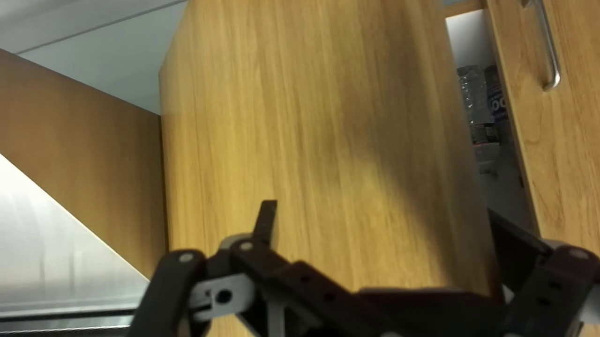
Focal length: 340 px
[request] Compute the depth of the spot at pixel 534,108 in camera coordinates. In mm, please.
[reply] 382 mm
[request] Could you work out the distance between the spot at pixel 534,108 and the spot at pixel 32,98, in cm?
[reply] 51.3 cm
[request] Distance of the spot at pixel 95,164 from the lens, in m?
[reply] 0.374 m
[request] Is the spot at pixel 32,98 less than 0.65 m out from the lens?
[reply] Yep
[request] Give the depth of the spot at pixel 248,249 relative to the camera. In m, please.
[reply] 0.114 m
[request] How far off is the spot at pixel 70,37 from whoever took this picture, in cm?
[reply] 104.5 cm
